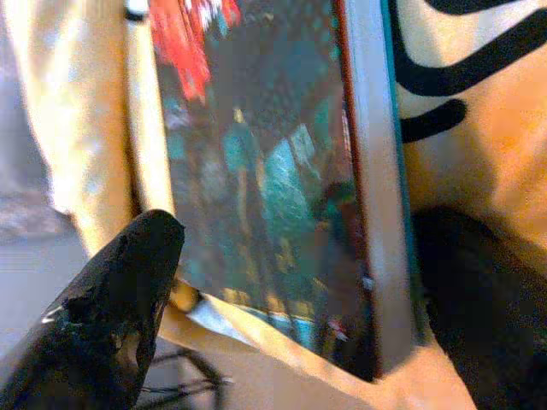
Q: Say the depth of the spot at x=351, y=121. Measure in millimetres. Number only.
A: 76
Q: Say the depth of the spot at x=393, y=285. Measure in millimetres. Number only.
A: 82
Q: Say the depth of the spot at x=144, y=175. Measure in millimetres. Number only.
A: 233
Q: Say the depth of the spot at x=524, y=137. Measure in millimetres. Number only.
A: 74
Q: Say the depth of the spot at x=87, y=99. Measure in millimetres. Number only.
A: 217
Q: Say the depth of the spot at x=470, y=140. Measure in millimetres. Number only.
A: 83
